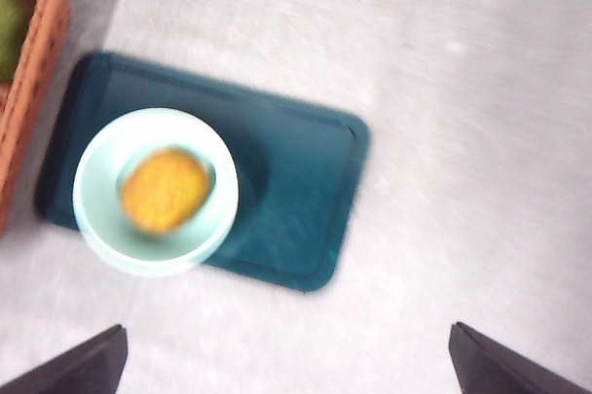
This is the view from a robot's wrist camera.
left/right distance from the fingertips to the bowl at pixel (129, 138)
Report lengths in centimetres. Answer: Left by 12.3 cm
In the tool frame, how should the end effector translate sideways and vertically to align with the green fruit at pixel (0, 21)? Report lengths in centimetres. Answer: Left by 22.0 cm and up by 10.1 cm
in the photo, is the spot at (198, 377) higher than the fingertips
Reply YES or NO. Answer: NO
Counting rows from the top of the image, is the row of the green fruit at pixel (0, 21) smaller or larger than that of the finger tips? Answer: Smaller
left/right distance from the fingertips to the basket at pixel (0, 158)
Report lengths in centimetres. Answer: Left by 21.4 cm
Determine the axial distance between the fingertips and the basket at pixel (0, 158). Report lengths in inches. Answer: 8.8 in
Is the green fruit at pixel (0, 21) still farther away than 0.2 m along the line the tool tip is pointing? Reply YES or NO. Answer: YES
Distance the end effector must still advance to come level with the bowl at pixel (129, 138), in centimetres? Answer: 24.1 cm
